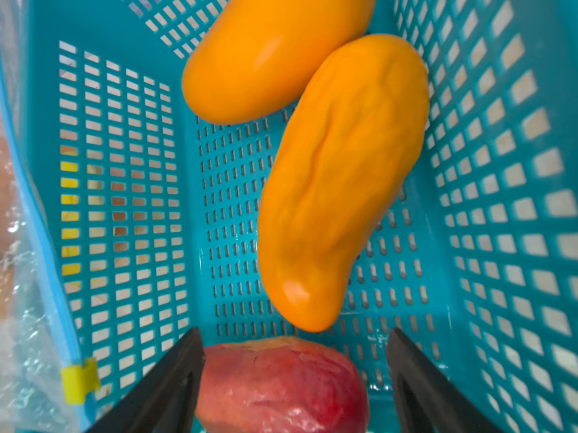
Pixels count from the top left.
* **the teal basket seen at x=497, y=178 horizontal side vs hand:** right
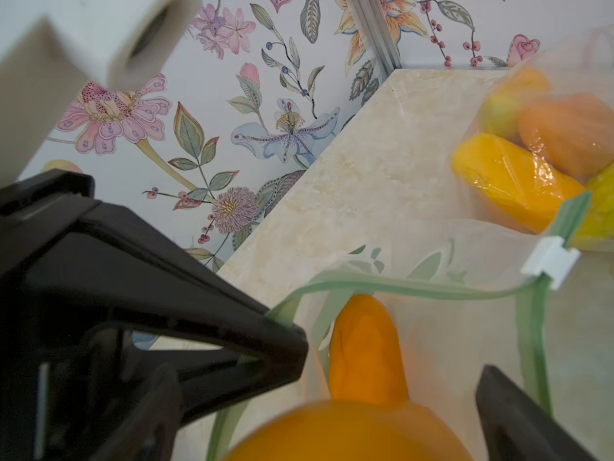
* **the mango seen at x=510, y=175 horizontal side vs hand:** right
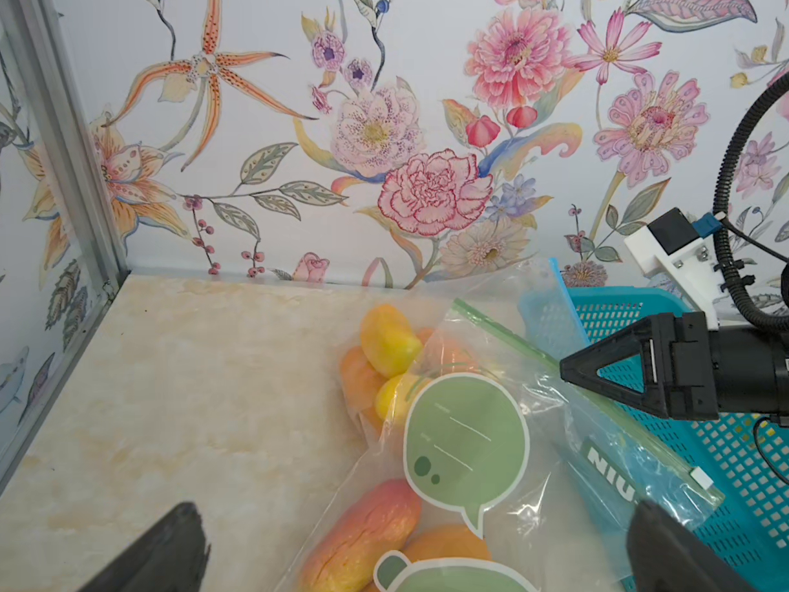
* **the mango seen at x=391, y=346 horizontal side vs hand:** left
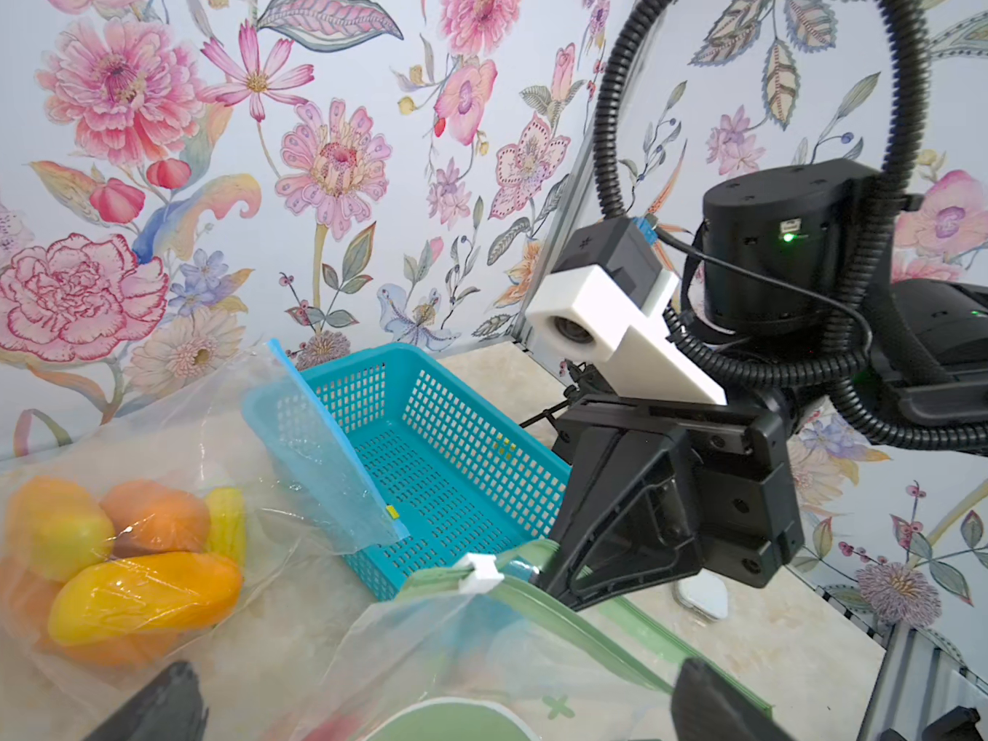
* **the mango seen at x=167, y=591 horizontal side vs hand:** left
